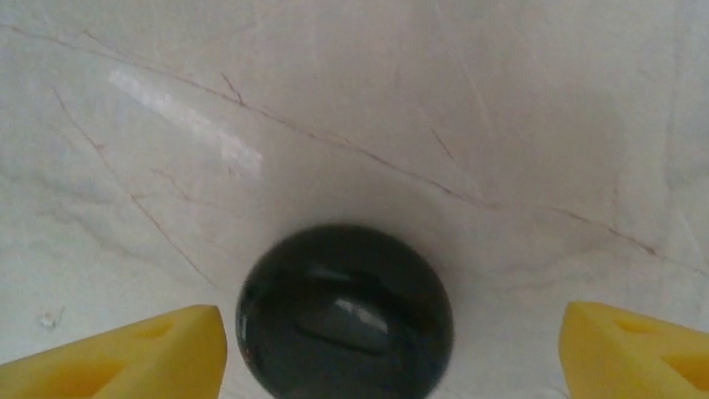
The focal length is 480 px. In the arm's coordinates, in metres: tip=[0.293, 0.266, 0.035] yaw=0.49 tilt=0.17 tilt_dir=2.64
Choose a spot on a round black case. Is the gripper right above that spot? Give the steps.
Round black case: pixel (344, 324)
Going straight down, the gripper lands at: (393, 310)
Gap right in the picture ~ -0.010 m
Gap up in the picture ~ -0.005 m
Picture right, in the arm's axes = (cos(yaw), sin(yaw)) = (cos(0.49), sin(0.49)) = (0.882, 0.471)
Picture up, in the arm's axes = (-sin(yaw), cos(yaw)) = (-0.471, 0.882)
Move = gap right * picture right + gap up * picture up = -0.010 * (0.882, 0.471) + (-0.005) * (-0.471, 0.882) = (-0.006, -0.009) m
Target = tip + move = (0.293, 0.266) + (-0.006, -0.009) = (0.287, 0.257) m
Length of the move = sqrt((-0.006)**2 + (-0.009)**2) = 0.011 m
Lined up (within 0.02 m)? 0.011 < 0.02, so yes
